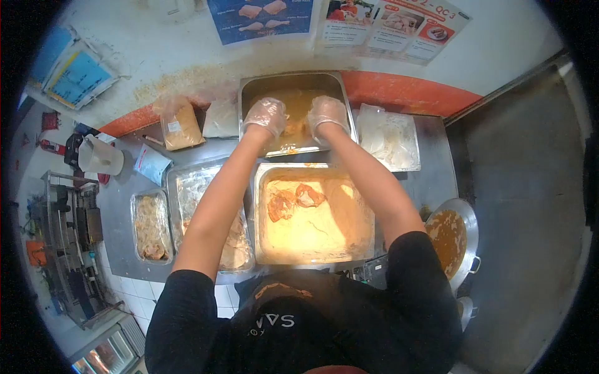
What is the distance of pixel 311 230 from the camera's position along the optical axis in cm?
60.0

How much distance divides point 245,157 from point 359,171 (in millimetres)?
237

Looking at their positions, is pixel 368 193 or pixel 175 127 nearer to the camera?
pixel 368 193

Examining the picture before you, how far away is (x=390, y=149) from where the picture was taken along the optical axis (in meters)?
0.846

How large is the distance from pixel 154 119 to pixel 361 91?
0.841 meters

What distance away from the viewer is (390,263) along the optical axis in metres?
0.318

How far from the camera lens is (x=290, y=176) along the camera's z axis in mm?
590

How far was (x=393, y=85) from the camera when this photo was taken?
0.652 meters

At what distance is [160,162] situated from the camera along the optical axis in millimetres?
544

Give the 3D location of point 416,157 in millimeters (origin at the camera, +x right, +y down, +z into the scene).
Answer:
(510, -114, 767)

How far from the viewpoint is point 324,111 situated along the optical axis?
45.2 centimetres

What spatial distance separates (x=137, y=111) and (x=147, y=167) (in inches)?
8.77

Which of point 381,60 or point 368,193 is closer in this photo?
point 368,193

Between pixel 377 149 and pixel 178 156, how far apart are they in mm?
834

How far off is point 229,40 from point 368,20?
1.090ft

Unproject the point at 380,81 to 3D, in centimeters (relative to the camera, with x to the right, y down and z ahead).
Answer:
(29.2, -38.7, 62.6)

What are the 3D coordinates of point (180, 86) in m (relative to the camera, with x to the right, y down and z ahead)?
(-0.381, -0.295, 0.446)

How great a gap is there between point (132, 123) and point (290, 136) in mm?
675

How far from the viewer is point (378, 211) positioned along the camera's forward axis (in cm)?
34.9

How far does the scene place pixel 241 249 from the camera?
0.592m
